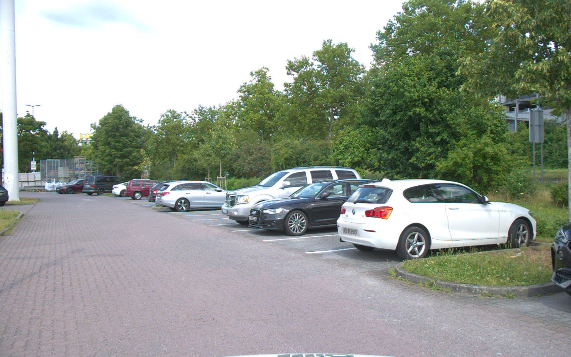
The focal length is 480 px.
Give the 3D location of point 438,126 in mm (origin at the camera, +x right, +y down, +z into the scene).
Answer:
(6180, -1955, 19952)

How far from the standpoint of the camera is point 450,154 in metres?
18.9

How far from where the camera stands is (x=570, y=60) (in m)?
7.97

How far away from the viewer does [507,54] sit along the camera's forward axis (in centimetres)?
800

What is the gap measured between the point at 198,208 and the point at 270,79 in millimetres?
37548

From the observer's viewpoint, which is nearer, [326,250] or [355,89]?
[326,250]

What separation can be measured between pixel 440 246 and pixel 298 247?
130 inches

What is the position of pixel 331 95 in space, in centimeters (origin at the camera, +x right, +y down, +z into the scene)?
(354, -660, 4162)

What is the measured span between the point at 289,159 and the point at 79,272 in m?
24.4

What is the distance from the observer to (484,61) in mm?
8619

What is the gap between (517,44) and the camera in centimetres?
779

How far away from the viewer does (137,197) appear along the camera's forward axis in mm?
38656

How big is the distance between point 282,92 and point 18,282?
1641 inches

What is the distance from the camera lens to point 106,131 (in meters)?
57.2

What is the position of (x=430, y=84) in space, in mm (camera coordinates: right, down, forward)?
(5856, -3645, 20080)

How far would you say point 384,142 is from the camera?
72.9ft

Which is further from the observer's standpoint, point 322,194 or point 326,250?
point 322,194

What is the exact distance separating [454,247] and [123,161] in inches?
2181

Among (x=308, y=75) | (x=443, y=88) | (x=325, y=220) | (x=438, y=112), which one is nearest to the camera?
(x=325, y=220)

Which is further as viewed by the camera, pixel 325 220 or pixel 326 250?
pixel 325 220

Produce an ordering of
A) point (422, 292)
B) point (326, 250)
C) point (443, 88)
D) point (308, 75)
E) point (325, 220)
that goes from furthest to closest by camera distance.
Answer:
1. point (308, 75)
2. point (443, 88)
3. point (325, 220)
4. point (326, 250)
5. point (422, 292)

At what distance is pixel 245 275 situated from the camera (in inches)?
309

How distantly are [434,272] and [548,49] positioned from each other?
4.33m
